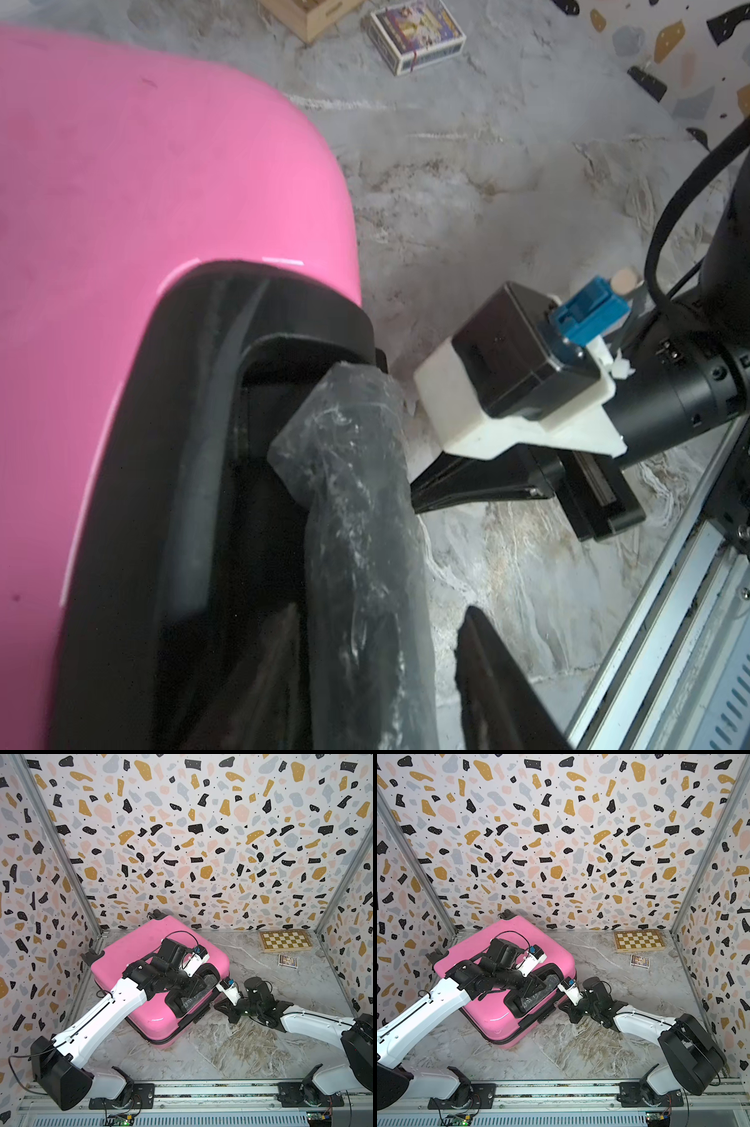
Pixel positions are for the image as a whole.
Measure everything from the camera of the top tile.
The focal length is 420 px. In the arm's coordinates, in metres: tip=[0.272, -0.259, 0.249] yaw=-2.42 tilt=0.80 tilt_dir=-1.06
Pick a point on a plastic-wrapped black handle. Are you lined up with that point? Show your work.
Plastic-wrapped black handle: pixel (357, 486)
Where the gripper would land, going straight down: (381, 625)
Error right in the image ≈ -0.006 m
Error up in the image ≈ 0.028 m
Image right, in the arm's axes = (cos(yaw), sin(yaw)) = (cos(-2.42), sin(-2.42)) = (-0.751, -0.661)
Image up, in the arm's axes = (-sin(yaw), cos(yaw)) = (0.661, -0.751)
Move = error right * image right + error up * image up = -0.006 * (-0.751, -0.661) + 0.028 * (0.661, -0.751) = (0.023, -0.017) m
New position = tip + move = (0.272, -0.259) + (0.023, -0.017) = (0.295, -0.276) m
Length of the move = sqrt(0.023^2 + (-0.017)^2) = 0.029 m
Lined up (within 0.02 m)? 0.029 >= 0.02, so no
